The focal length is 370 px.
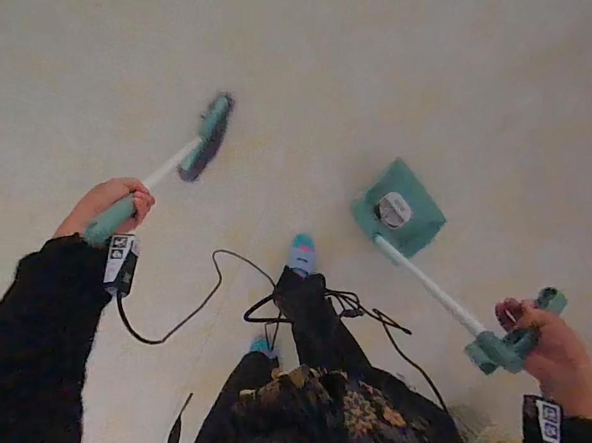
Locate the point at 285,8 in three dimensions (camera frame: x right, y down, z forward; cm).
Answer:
(-3.4, -68.0, 116.9)

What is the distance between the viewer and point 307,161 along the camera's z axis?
50.82 inches

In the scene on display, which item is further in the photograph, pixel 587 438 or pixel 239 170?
pixel 239 170

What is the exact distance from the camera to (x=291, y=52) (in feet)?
3.905

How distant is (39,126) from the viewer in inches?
69.09

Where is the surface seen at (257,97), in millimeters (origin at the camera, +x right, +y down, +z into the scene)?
(-133, -427, 1256)

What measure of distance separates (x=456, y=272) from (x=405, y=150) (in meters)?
0.421

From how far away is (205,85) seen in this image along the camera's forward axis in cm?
159.3

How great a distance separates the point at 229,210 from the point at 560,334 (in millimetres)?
1047

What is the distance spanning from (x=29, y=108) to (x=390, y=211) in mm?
1707

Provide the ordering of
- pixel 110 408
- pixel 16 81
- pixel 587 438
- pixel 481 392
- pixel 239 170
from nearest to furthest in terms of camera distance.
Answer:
pixel 587 438
pixel 110 408
pixel 481 392
pixel 239 170
pixel 16 81

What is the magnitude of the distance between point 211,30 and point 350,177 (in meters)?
0.844

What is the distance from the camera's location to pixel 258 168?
1.314 meters

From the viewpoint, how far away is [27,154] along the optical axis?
5.795ft

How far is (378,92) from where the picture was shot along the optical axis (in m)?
1.141

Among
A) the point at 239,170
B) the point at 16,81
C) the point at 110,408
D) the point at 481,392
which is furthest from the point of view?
the point at 16,81

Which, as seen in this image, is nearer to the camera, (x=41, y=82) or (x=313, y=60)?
(x=313, y=60)

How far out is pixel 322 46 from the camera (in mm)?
1166

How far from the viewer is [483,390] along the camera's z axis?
107.0cm

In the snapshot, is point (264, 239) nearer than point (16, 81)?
Yes

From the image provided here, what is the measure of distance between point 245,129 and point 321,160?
289 millimetres

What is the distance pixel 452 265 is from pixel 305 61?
80.7cm

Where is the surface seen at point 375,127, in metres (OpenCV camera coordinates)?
(0.255, -0.302, 1.174)
